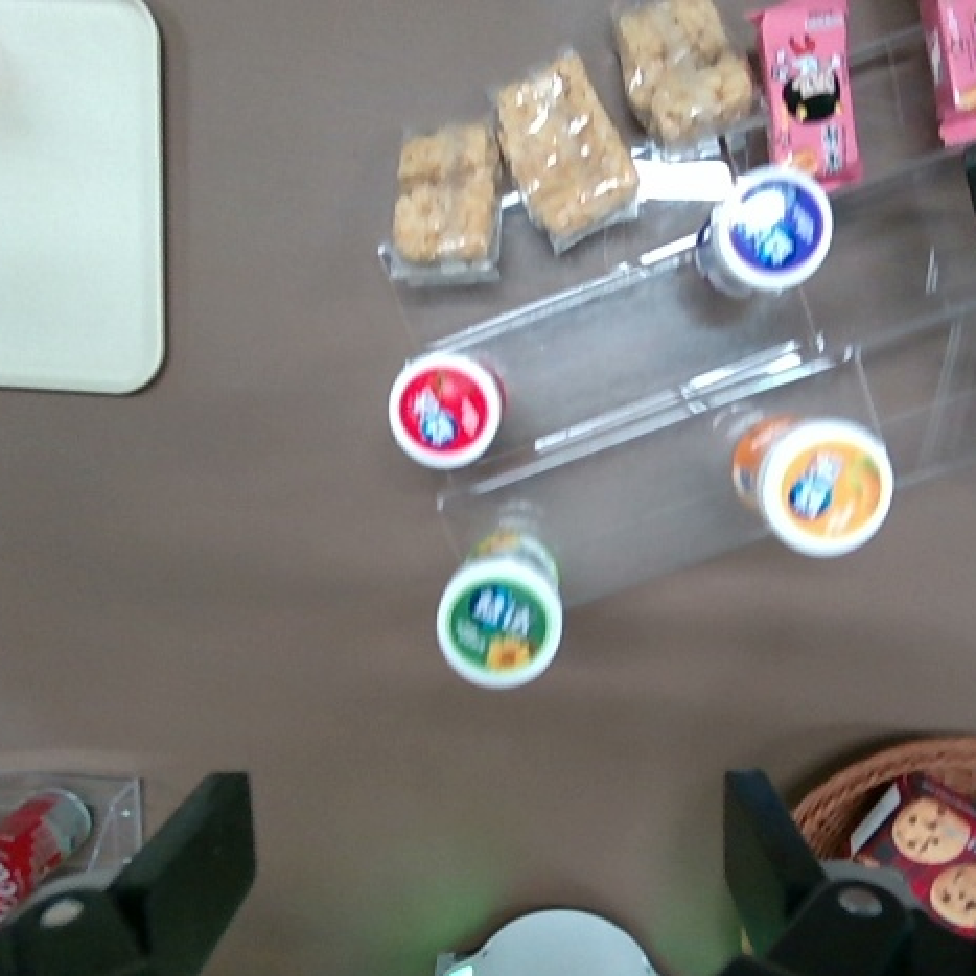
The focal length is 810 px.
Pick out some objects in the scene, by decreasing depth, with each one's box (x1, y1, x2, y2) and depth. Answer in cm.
- clear plastic bin: [439, 345, 878, 606]; 57.6 cm
- pink snack package: [748, 0, 863, 190]; 46.6 cm

